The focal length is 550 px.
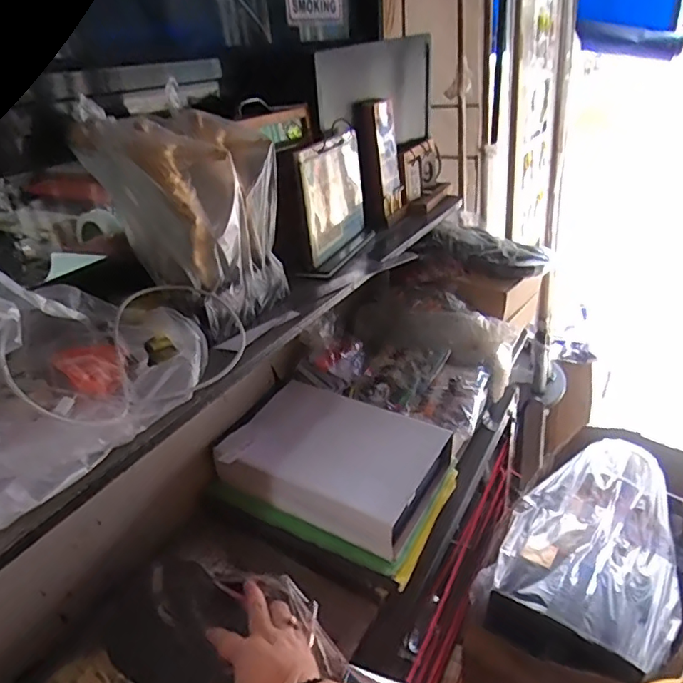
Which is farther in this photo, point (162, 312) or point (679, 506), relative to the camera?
point (679, 506)

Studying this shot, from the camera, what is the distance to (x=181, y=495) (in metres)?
0.768

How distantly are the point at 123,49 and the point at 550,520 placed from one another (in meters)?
1.093

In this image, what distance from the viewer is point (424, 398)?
91.3 cm

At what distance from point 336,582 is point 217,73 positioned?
0.837 metres

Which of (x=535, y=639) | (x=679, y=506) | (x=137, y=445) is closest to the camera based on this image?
(x=137, y=445)

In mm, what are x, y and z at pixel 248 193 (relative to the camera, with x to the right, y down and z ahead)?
(-122, -193, 718)

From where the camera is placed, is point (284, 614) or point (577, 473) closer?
point (284, 614)

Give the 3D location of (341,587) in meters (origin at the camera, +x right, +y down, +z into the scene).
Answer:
(0.000, 0.316, 0.704)

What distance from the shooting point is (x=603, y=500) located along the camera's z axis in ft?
3.340

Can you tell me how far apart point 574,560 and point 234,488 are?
0.559m

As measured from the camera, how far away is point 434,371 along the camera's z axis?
95.2 centimetres

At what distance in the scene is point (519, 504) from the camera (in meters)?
1.036

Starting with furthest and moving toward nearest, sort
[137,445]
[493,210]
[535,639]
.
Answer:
[493,210] → [535,639] → [137,445]

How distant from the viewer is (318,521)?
739mm

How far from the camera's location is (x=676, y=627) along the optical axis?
0.803m

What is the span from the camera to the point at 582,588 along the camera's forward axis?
2.743 feet

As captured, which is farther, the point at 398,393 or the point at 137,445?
the point at 398,393

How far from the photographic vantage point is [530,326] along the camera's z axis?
1.302 metres

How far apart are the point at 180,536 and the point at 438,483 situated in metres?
0.382

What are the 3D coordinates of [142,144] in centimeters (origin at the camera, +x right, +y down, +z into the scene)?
(-22.8, -22.6, 62.9)

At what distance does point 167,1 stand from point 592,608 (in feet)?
3.727

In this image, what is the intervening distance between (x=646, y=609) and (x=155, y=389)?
30.82 inches
